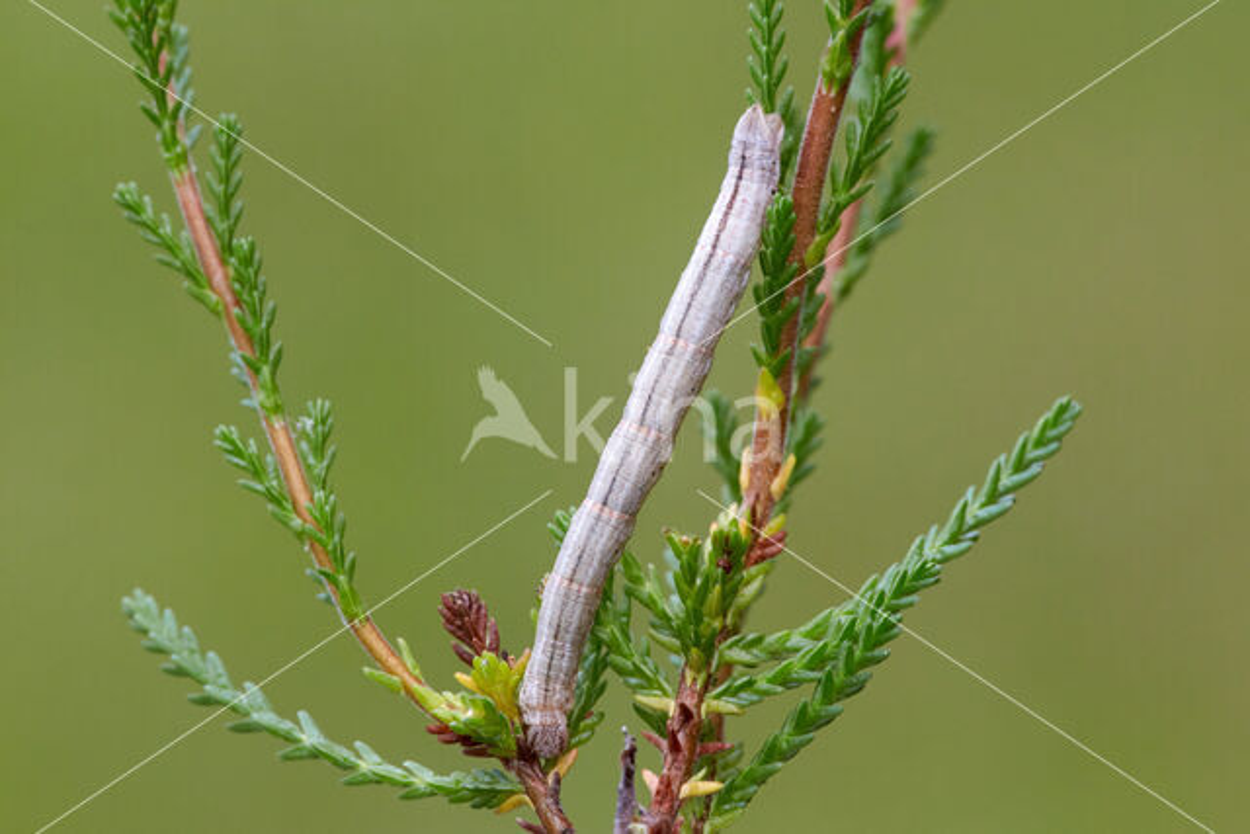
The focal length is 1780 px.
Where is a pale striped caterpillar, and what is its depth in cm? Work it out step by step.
Pixel: (649, 428)
Endpoints: (526, 733), (772, 118)
Size in the image = sqrt((772 - 526)^2 + (733 - 118)^2) = 662 px
True size: about 2.5 cm
Depth = focal length * true size / size in the image = 1780 * 2.5 / 662 = 6.7 cm
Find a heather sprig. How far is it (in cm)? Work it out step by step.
Pixel: (301, 727)
Endpoints: (122, 606), (497, 805)
Size in the image = sqrt((497 - 122)^2 + (805 - 606)^2) = 425 px
True size: about 1.5 cm
Depth = focal length * true size / size in the image = 1780 * 1.5 / 425 = 6.3 cm
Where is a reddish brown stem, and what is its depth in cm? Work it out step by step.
Pixel: (274, 422)
Endpoints: (172, 176), (415, 700)
Size in the image = sqrt((415 - 172)^2 + (700 - 176)^2) = 578 px
True size: about 2.1 cm
Depth = focal length * true size / size in the image = 1780 * 2.1 / 578 = 6.5 cm
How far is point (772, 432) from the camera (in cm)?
6.5
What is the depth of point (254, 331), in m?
0.064
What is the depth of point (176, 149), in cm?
6.5
